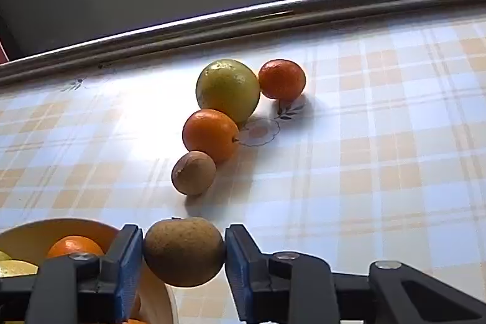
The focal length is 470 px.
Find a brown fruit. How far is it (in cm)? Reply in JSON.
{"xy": [184, 250], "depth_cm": 13.0}
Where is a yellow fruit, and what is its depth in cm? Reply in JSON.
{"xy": [226, 85], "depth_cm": 32.2}
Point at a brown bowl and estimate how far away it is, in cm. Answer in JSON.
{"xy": [26, 242], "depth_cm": 28.8}
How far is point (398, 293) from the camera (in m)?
0.08
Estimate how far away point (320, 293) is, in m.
0.08
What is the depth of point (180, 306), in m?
0.24
